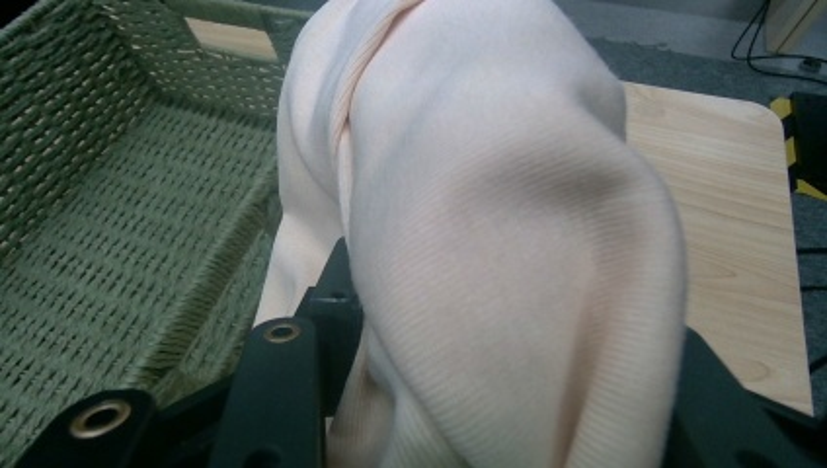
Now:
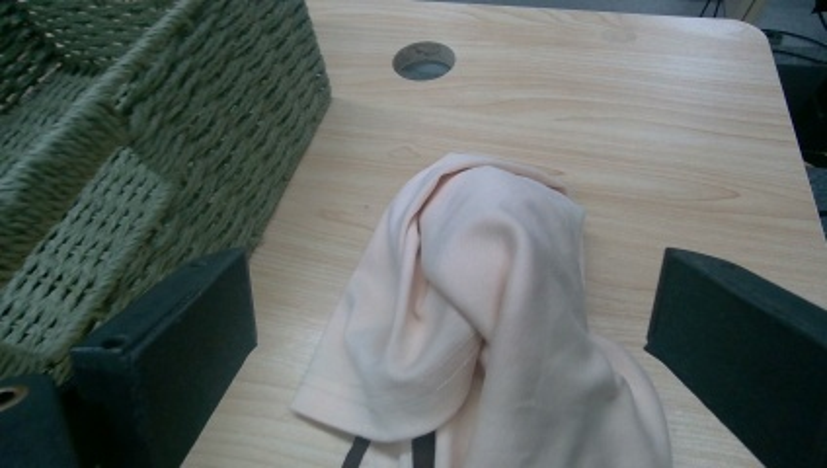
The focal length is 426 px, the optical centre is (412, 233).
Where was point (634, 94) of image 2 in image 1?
[657, 171]
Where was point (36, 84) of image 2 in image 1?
[138, 114]
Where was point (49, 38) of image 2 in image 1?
[152, 76]
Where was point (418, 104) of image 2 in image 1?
hidden
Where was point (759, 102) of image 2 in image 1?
[766, 188]
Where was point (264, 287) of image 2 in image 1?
hidden
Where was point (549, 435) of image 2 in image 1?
out of view
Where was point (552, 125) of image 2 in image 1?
hidden
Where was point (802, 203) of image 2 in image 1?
[789, 288]
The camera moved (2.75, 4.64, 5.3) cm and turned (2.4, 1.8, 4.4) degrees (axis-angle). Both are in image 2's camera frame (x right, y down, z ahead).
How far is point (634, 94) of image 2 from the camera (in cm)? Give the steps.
Same point in image 1: (657, 171)
Lens distortion: small
Without the rotation = (657, 171) rotated by (-2.4, -1.8, -4.4) degrees = (633, 172)
Disparity in y = 172 - 94 = 78 px
Pixels from centre = 172 - 233 = -61 px
Depth = (focal length * move down - pixels from centre * move ahead) / disparity = (426 * 4.64 - (-61) * 5.3) / 78 = (1976.64 - (-323.3)) / 78 = 2299.94 / 78 = 29.5 cm
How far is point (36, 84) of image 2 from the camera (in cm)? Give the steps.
Same point in image 1: (138, 114)
Lens distortion: small
Without the rotation = (138, 114) rotated by (-2.4, -1.8, -4.4) degrees = (114, 153)
Disparity in x = 114 - 36 = 78 px
Pixels from centre = 114 - 412 = -298 px
Depth = (focal length * move right - pixels from centre * move ahead) / disparity = (426 * 2.75 - (-298) * 5.3) / 78 = (1171.5 - (-1579.4)) / 78 = 2750.9 / 78 = 35.3 cm
